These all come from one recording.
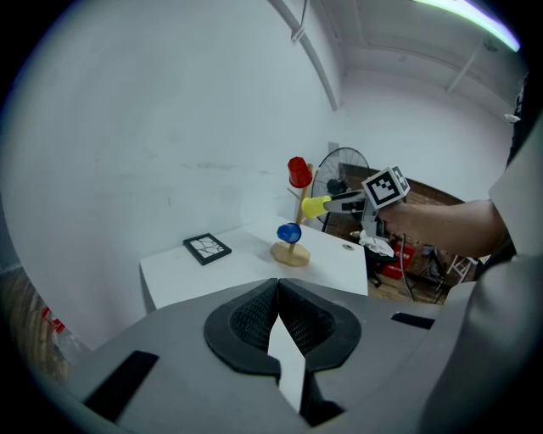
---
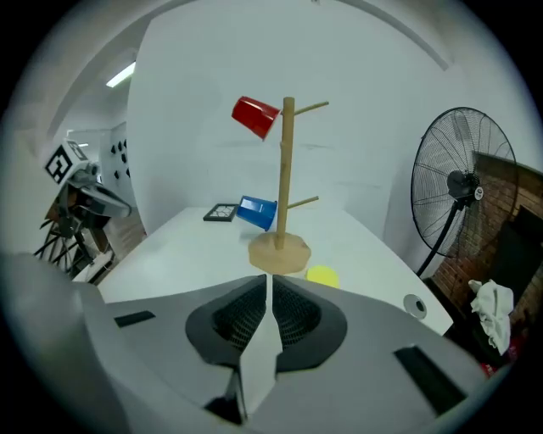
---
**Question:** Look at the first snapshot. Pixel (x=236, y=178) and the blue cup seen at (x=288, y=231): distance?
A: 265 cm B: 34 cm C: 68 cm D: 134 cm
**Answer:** B

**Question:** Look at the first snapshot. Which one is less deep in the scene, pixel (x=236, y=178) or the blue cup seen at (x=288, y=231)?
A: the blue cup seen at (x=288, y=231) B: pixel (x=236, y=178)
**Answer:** A

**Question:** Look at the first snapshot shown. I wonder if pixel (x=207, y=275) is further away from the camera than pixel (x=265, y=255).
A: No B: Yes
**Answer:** A

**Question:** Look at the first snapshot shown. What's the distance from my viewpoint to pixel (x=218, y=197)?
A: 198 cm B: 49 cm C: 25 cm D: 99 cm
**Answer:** B

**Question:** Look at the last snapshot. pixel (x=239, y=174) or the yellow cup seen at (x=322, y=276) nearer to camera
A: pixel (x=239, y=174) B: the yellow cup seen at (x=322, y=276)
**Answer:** B

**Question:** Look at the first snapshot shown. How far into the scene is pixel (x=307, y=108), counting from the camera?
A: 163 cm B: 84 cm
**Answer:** B

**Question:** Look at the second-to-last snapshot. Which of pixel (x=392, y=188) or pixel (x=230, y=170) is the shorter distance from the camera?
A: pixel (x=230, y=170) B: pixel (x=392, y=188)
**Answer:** B

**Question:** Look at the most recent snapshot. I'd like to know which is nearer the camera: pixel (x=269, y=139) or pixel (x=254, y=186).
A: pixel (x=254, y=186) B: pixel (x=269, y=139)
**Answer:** B

